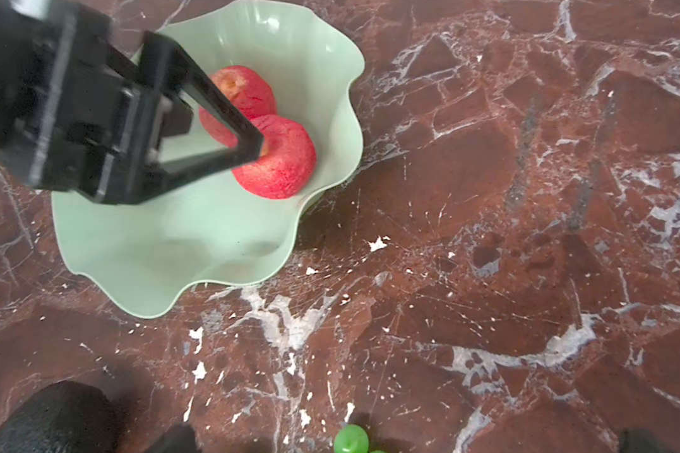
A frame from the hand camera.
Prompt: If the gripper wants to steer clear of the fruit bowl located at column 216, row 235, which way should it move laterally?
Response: right

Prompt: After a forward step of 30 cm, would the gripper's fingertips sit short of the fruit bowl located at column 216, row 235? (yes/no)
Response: no

